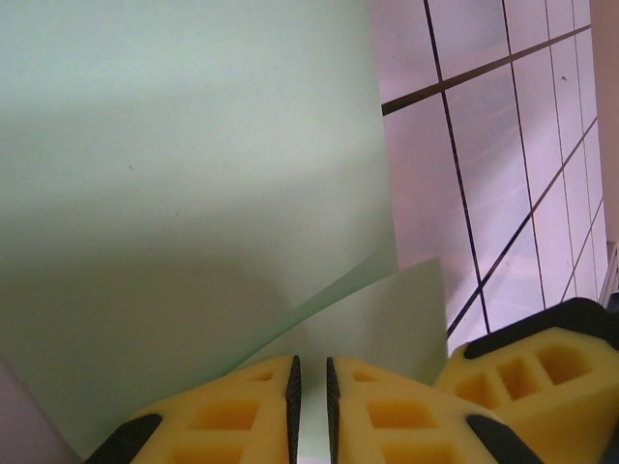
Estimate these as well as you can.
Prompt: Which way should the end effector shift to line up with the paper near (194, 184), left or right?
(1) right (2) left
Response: (2)

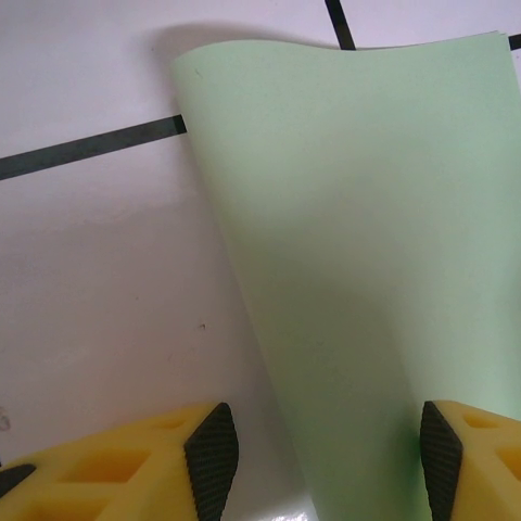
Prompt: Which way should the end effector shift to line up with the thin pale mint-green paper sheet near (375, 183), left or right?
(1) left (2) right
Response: (2)

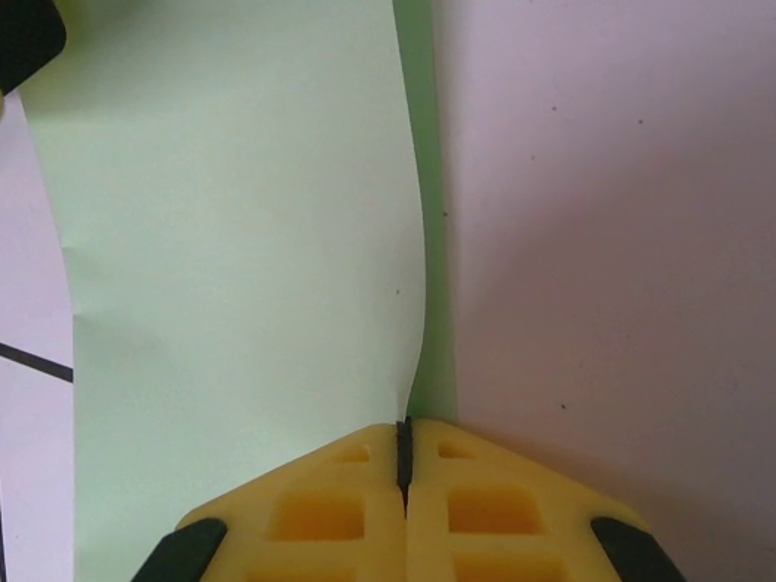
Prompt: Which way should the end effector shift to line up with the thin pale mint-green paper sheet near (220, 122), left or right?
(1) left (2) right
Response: (1)

